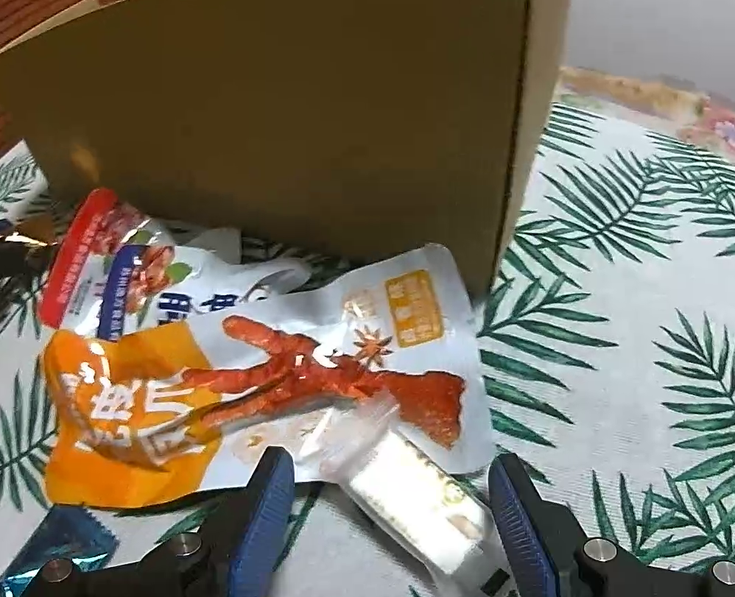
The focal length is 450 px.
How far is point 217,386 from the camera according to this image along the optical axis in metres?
0.139

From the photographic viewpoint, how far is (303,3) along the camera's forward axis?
107 millimetres

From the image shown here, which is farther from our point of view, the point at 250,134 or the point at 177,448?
the point at 250,134

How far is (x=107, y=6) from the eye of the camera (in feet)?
0.406

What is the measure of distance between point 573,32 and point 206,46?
1.876 m

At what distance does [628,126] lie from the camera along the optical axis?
26.5 centimetres

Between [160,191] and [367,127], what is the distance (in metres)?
0.128

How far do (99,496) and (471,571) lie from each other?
12.1cm

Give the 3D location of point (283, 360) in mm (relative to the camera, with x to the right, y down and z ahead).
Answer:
(-27, 19, 141)

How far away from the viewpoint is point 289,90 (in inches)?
5.25

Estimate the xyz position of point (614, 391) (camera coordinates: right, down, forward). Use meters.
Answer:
(0.088, 0.032, 0.142)

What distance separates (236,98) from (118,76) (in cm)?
6.4

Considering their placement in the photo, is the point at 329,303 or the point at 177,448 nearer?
the point at 177,448

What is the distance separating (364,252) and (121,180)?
0.474 ft

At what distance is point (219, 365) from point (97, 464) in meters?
0.058

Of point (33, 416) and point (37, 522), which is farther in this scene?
point (33, 416)

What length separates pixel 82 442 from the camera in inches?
5.26

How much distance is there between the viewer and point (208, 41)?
0.418ft

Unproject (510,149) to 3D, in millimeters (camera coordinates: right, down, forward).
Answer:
(40, -44, 121)

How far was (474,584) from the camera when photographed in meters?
0.104

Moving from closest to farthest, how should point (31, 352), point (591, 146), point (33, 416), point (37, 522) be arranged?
1. point (37, 522)
2. point (33, 416)
3. point (31, 352)
4. point (591, 146)

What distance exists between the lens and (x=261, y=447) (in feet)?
0.425

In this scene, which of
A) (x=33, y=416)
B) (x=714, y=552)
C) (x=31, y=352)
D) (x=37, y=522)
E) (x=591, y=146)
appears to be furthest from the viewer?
(x=591, y=146)
